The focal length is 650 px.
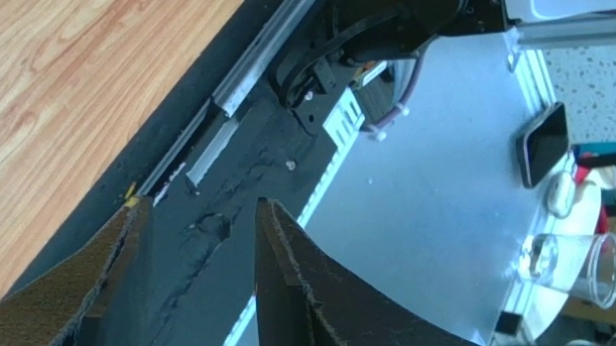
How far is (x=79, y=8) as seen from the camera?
13.68 inches

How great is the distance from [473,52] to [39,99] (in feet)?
1.748

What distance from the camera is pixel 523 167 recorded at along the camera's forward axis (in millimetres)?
865

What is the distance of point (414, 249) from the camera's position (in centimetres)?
66.1

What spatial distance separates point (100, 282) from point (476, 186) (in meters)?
0.709

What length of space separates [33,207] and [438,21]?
29.2 cm

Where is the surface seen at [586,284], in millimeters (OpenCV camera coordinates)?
(325, 130, 832)

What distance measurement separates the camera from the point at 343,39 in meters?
0.505

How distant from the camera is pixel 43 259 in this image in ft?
1.122

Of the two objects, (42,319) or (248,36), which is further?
(248,36)

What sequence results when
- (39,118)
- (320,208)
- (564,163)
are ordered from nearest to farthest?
(39,118)
(320,208)
(564,163)

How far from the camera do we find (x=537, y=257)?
35.19 inches

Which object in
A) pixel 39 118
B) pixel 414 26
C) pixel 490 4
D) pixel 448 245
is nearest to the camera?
pixel 39 118

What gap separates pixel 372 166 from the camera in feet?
1.943

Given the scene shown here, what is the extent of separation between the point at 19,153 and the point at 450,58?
0.493m

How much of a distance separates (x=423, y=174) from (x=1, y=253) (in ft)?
1.449

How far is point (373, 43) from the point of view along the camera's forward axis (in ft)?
1.653

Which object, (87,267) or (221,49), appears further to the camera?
(221,49)

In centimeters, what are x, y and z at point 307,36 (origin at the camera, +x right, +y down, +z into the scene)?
(-0.2, -10.6, 50.0)

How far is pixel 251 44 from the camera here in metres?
0.468

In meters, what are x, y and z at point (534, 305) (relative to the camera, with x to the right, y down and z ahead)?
(0.292, 0.173, 0.917)

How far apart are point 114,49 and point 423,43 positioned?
222 mm

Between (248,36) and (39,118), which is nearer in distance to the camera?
(39,118)
